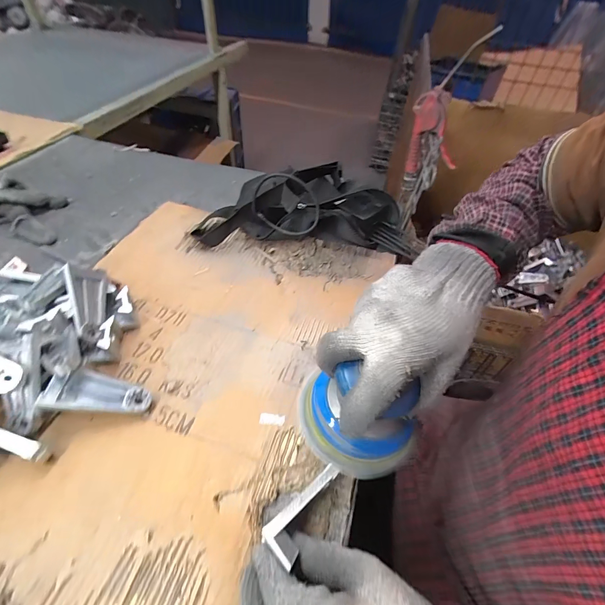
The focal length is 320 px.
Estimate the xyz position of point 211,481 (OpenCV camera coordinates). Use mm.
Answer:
(-84, 165, 295)

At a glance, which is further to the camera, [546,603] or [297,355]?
[297,355]

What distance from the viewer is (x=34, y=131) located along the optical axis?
72.7 centimetres

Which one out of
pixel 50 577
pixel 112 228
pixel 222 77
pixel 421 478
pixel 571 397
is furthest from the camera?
pixel 222 77

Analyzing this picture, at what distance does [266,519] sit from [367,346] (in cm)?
18.0

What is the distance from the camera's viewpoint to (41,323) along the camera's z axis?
0.346m

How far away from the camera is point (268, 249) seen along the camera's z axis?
513 millimetres

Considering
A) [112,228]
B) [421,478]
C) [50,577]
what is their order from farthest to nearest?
[112,228], [421,478], [50,577]

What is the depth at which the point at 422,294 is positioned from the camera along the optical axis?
262mm

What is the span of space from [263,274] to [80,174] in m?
0.463

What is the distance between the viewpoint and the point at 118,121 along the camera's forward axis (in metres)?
0.883

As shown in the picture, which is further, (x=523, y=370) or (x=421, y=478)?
(x=421, y=478)

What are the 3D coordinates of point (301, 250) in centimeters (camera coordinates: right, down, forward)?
(-0.2, -8.5, 52.2)

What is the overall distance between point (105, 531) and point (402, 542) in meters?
0.317

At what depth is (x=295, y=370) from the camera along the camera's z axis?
37.6cm

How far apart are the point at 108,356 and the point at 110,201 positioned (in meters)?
0.355

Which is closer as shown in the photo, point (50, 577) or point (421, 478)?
point (50, 577)

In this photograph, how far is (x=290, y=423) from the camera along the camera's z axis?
13.10 inches

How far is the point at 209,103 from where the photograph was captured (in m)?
1.561

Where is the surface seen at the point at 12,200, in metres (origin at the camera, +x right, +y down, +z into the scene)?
(-0.463, -0.162, 0.510)

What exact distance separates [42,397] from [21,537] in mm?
110

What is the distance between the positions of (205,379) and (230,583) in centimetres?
18.0

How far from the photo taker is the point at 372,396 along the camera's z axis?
0.751 ft
